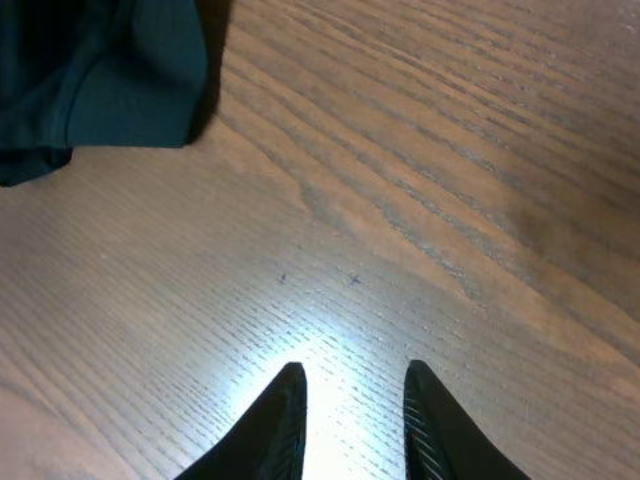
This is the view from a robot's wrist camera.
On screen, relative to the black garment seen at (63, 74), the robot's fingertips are lower.
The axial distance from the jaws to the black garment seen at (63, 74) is 19.8cm.
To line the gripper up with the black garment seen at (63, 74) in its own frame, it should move 17.4cm to the left and 5.4cm up.
